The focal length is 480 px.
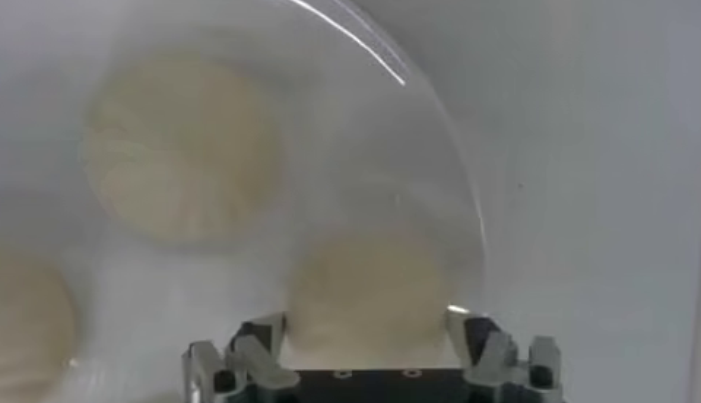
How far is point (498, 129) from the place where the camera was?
0.27m

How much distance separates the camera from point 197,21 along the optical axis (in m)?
0.23

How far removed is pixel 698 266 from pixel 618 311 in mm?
70

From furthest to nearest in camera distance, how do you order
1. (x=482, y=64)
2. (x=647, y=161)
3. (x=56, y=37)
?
(x=647, y=161) → (x=482, y=64) → (x=56, y=37)

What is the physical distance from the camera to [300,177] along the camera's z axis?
0.839ft

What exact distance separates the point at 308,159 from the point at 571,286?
0.17m

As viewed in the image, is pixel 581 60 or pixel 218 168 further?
pixel 581 60

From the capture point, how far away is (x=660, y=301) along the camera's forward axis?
1.011ft

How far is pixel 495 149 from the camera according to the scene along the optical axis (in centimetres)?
26.8

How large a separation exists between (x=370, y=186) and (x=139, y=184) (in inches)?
4.59

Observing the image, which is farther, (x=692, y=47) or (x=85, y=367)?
(x=692, y=47)

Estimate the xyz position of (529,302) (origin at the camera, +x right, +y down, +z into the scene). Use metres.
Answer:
(0.104, 0.059, 0.278)

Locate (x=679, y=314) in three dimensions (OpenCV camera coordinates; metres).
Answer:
(0.216, 0.074, 0.314)

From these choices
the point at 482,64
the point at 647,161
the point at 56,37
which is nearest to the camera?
the point at 56,37

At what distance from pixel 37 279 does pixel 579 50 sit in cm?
31.7

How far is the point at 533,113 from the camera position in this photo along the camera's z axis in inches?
10.78

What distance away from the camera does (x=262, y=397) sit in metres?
0.15

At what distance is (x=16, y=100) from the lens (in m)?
0.23

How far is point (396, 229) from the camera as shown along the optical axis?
258mm

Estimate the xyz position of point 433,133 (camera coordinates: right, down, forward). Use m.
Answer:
(0.044, -0.036, 0.261)

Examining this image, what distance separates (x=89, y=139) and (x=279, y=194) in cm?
9.6

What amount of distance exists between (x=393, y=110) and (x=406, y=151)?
0.075 feet

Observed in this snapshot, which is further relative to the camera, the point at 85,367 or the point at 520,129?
the point at 520,129
